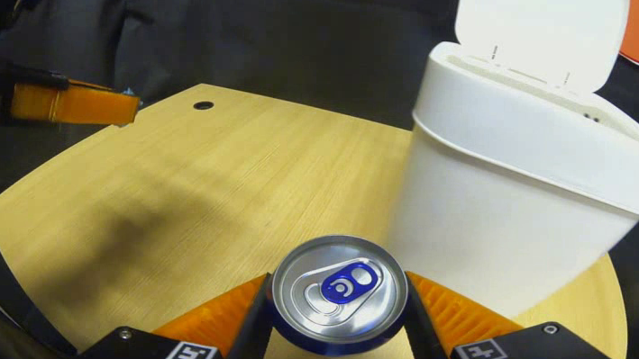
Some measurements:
### Estimate depth: the spot at (161,334). Give it in cm. Just the number.
8.4

### How far away from the viewer does the spot at (249,229) sit (cm)? Just the number.
27.1

### The spot at (469,327) and the spot at (170,76): which is further from the camera?
spot at (170,76)

### how far away is the spot at (348,344) from the camera in this shot
Give it in cm. Just the number.
10.5

### Find the depth of the spot at (376,50). Give it in cm. Just the number.
45.5

### Estimate how far from the lens the spot at (170,76) is. Give it in cm. Just the number.
56.5

